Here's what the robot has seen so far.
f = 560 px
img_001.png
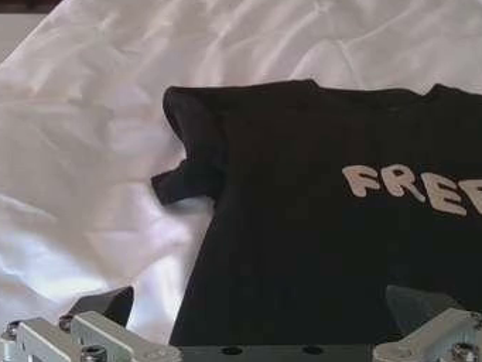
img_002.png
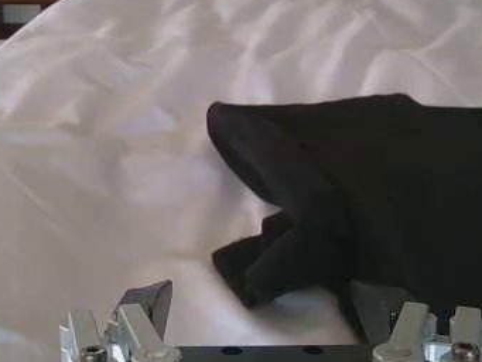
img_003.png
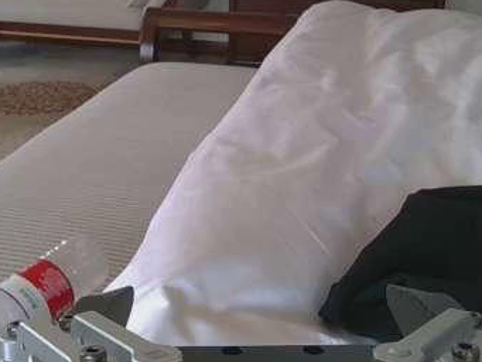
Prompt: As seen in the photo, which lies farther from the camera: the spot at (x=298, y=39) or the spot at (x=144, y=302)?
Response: spot at (x=298, y=39)

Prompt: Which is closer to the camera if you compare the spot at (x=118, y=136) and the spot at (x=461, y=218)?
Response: spot at (x=461, y=218)

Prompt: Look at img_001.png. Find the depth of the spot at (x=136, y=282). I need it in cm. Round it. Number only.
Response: 39

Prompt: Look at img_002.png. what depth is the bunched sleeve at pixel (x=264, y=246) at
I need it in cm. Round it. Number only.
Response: 27

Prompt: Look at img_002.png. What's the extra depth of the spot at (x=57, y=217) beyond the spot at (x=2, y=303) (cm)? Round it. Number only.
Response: 7

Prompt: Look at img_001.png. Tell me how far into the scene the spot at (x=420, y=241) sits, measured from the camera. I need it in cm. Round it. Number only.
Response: 44

